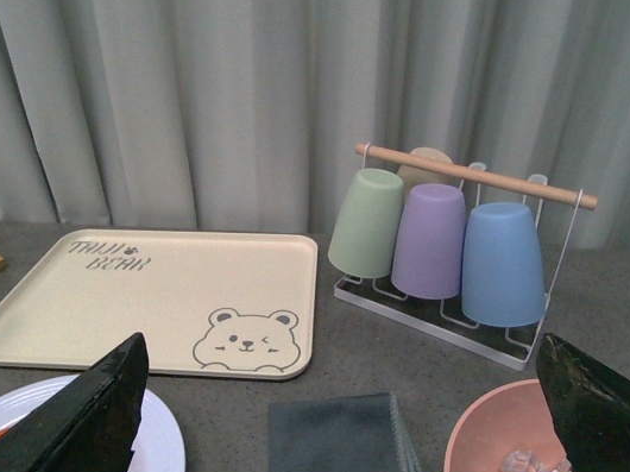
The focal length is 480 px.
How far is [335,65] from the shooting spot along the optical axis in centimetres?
63.3

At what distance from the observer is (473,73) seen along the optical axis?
25.13 inches

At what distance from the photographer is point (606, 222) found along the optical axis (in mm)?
708

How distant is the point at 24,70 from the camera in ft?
2.004

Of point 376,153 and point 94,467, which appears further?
point 376,153

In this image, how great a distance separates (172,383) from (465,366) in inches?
12.02

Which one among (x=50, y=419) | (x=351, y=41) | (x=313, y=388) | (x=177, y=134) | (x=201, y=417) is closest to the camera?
(x=50, y=419)

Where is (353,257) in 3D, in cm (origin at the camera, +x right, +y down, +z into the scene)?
(4.2, 2.4, 53.2)

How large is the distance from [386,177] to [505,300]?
0.176 meters

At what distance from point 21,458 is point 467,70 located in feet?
2.168

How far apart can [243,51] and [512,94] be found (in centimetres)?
36.4

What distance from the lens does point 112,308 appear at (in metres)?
0.576

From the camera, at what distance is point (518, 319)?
0.461 m

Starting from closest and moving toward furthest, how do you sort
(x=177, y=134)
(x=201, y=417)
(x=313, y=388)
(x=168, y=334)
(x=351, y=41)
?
1. (x=201, y=417)
2. (x=313, y=388)
3. (x=168, y=334)
4. (x=351, y=41)
5. (x=177, y=134)

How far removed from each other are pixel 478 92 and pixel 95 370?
680mm

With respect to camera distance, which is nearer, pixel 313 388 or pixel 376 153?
pixel 313 388

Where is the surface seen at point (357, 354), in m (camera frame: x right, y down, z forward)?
(0.045, 0.129, 0.517)

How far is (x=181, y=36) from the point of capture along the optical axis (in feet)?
2.007

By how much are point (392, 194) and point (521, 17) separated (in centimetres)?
31.1

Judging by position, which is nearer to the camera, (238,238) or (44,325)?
(44,325)

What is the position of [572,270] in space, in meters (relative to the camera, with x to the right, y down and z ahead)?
(0.357, 0.048, 0.671)

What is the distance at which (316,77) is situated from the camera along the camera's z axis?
2.127ft

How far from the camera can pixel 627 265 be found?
0.684m
